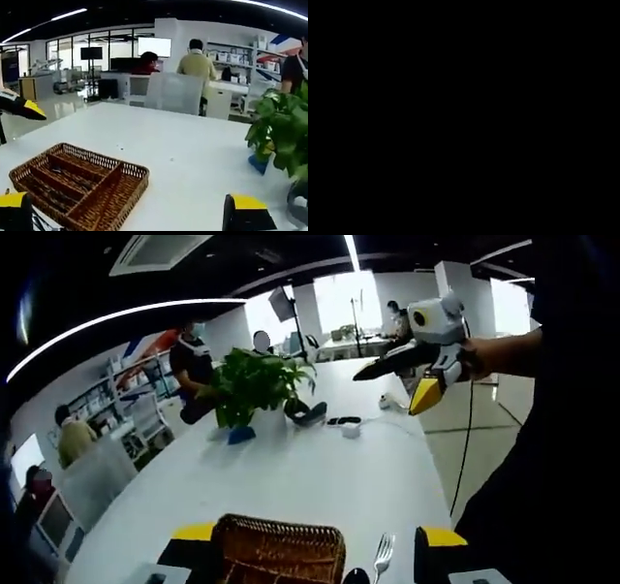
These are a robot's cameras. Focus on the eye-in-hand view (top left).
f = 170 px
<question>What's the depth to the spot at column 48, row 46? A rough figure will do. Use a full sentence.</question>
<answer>The depth of the spot at column 48, row 46 is 5.60 metres.</answer>
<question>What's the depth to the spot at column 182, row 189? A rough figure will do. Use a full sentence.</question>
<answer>The depth of the spot at column 182, row 189 is 0.48 metres.</answer>
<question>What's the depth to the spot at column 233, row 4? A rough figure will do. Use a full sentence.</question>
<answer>The depth of the spot at column 233, row 4 is 3.26 metres.</answer>
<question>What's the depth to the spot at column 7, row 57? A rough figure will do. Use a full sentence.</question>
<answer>The depth of the spot at column 7, row 57 is 4.43 metres.</answer>
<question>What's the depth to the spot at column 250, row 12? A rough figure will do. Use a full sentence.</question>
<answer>The depth of the spot at column 250, row 12 is 3.41 metres.</answer>
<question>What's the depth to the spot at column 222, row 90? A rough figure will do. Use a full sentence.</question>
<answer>The depth of the spot at column 222, row 90 is 2.71 metres.</answer>
